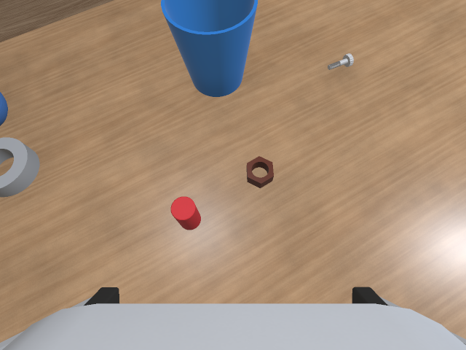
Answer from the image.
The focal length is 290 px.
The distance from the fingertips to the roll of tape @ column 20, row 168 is 10.5 inches.
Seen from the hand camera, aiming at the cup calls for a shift up.
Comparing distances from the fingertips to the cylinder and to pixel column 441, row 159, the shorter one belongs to the cylinder.
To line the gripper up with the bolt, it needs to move 5.1 inches to the right.
